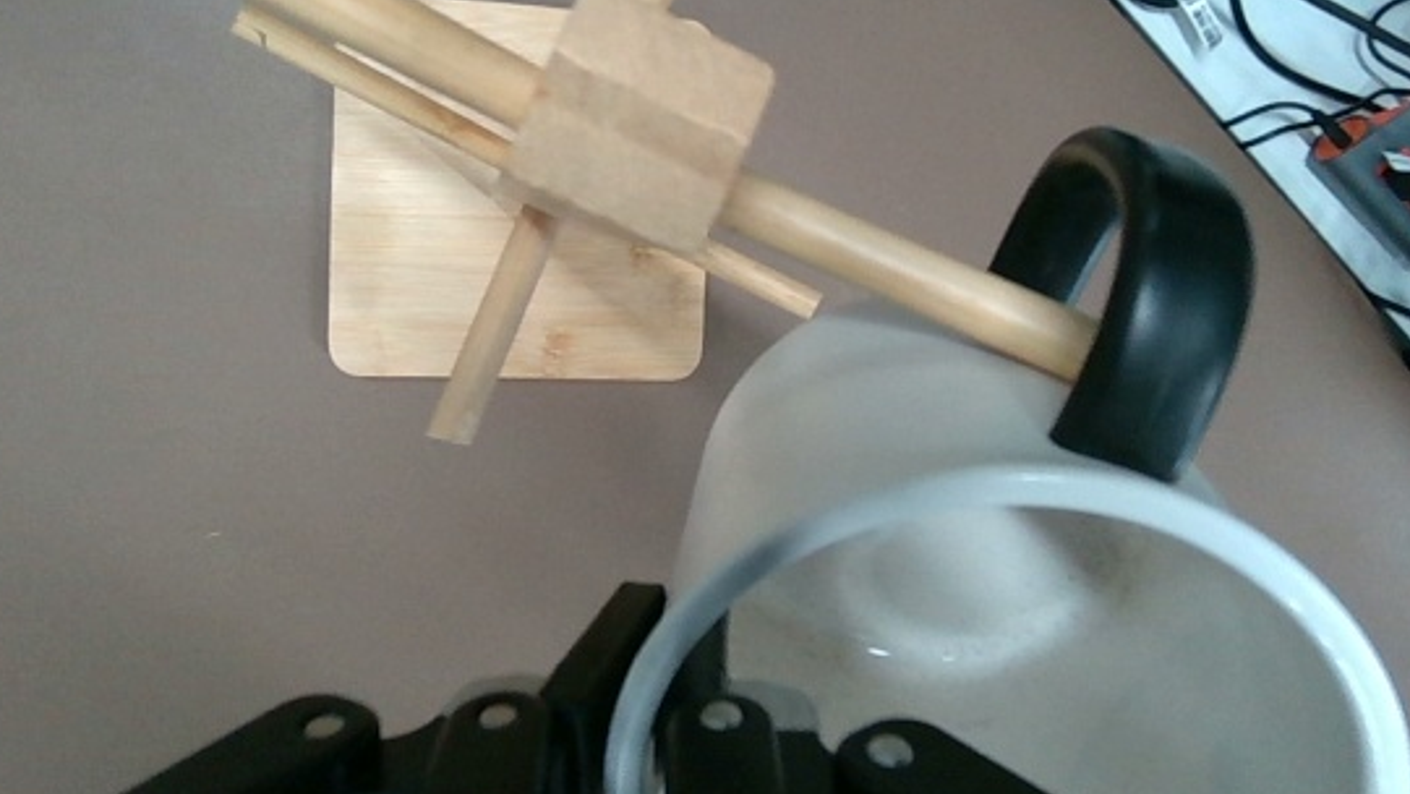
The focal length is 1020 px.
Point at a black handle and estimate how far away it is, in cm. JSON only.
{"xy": [1173, 319], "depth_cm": 10.9}
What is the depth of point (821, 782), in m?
0.11
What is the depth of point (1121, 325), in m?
0.11
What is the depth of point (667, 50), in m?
0.13
